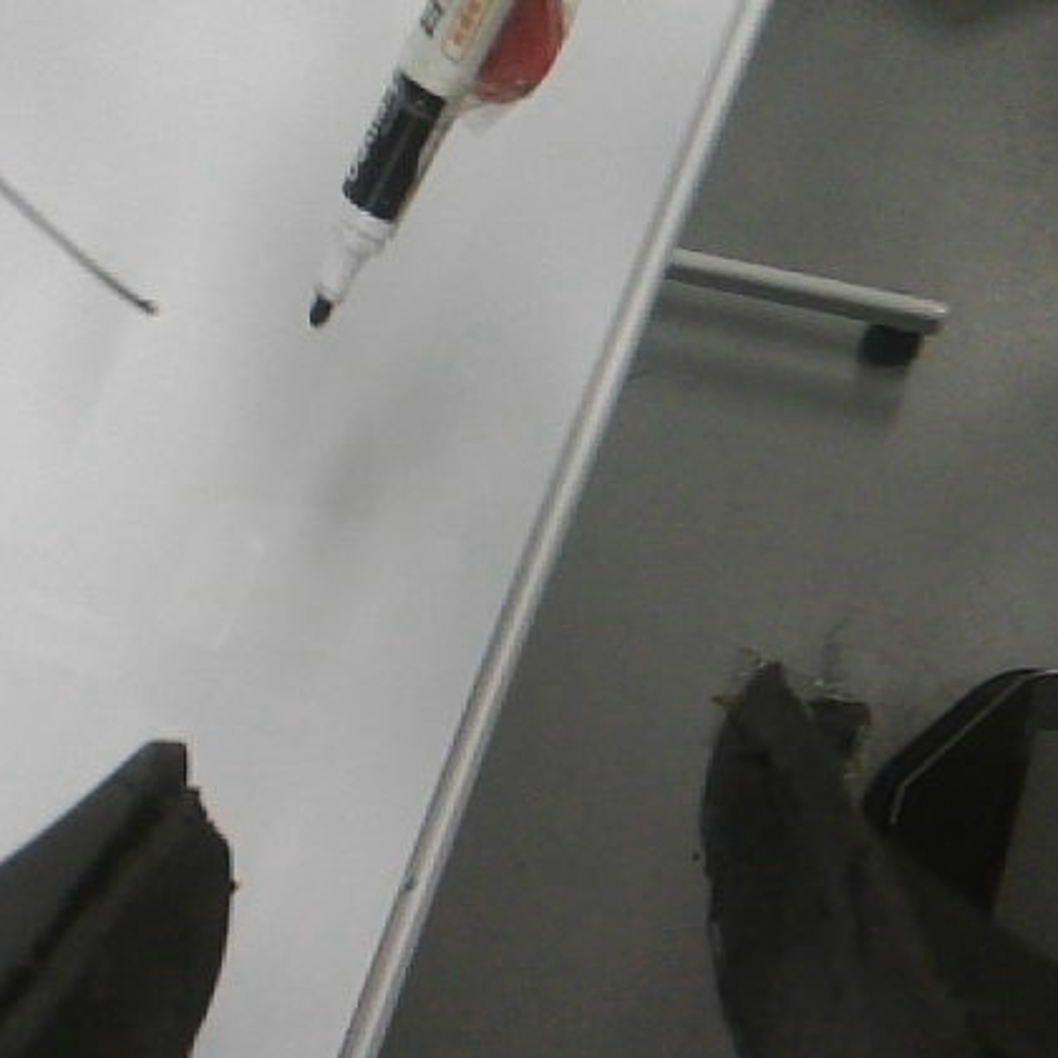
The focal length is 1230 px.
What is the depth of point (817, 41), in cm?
140.4
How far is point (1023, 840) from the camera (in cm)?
87.0
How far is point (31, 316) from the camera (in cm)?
34.5
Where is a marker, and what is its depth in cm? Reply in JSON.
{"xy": [401, 162], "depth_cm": 25.7}
